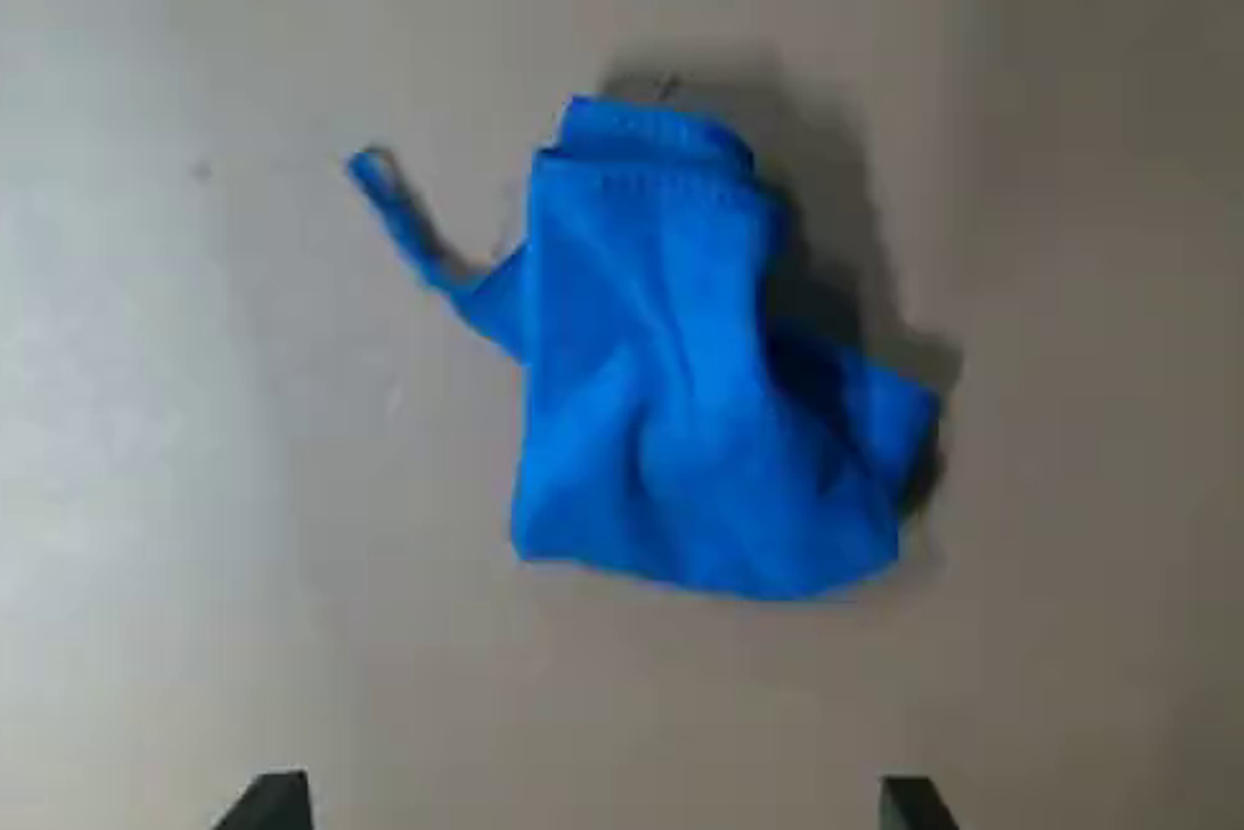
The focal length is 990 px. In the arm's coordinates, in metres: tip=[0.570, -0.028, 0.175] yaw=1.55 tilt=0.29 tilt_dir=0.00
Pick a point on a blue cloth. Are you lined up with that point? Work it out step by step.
Blue cloth: at (693, 400)
Spot straight below the gripper: (624, 445)
Gap right in the image ≈ 0.020 m
Gap up in the image ≈ 0.016 m
Image right, in the arm's axes = (cos(yaw), sin(yaw)) = (cos(1.55), sin(1.55)) = (0.021, 1.000)
Image up, in the arm's axes = (-sin(yaw), cos(yaw)) = (-1.000, 0.021)
Move = gap right × image right + gap up × image up = 0.020 × (0.021, 1.000) + 0.016 × (-1.000, 0.021) = (-0.016, 0.020) m
Goal = tip + move = (0.570, -0.028) + (-0.016, 0.020) = (0.554, -0.008) m
Length of the move = √((-0.016)² + 0.020²) = 0.026 m
Lined up (within 0.02 m)? 0.026 ≥ 0.02, so no
